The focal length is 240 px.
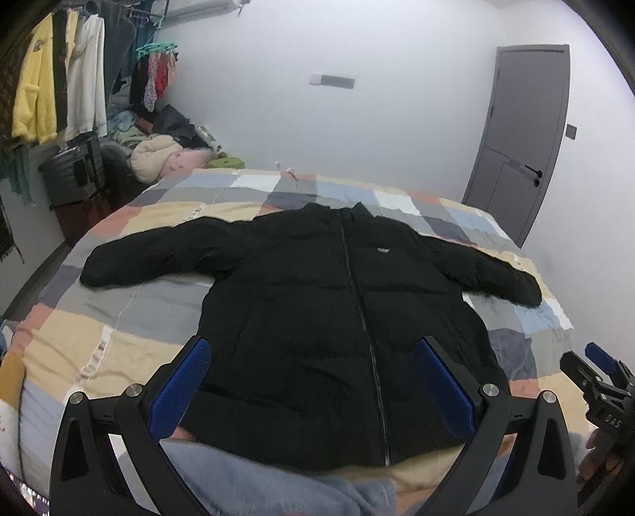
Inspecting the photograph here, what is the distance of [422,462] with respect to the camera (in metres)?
0.248

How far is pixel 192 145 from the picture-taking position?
64.46 inches

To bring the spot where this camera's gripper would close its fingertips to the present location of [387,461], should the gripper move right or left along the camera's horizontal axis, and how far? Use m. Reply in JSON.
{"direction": "right", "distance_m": 0.096}

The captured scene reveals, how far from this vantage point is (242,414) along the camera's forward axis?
0.883 ft

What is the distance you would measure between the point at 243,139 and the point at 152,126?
80.6cm

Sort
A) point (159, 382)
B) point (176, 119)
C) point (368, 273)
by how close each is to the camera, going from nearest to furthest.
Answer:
point (159, 382), point (368, 273), point (176, 119)

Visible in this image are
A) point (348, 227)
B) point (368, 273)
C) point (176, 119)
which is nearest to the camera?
point (368, 273)

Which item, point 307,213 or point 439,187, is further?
point 439,187

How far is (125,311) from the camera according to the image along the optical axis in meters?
0.403

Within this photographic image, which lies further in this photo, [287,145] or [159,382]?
[287,145]

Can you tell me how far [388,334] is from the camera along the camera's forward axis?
0.387 meters

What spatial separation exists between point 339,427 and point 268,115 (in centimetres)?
203.5

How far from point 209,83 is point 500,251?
2.251m

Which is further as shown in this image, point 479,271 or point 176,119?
point 176,119

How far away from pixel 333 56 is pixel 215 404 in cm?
210.1

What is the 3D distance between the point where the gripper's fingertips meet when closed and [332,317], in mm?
295

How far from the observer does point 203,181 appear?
955 millimetres

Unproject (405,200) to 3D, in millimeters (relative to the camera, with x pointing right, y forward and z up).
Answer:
(418, 1007, 293)

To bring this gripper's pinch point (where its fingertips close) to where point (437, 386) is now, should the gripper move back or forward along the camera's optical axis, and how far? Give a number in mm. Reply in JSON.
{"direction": "back", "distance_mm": 51}

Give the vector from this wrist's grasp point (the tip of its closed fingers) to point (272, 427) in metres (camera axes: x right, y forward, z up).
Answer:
(-0.049, 0.130, -0.171)

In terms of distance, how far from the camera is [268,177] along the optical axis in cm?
103.9

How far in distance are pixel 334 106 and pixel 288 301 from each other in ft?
5.839

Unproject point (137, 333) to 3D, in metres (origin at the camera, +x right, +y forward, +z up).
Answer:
(-0.337, 0.375, -0.130)

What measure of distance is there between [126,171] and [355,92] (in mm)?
1862

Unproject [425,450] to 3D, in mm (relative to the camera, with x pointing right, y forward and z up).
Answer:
(153, 233, -248)

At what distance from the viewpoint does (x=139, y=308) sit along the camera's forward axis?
1.366 feet

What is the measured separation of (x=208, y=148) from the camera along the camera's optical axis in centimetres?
173.9
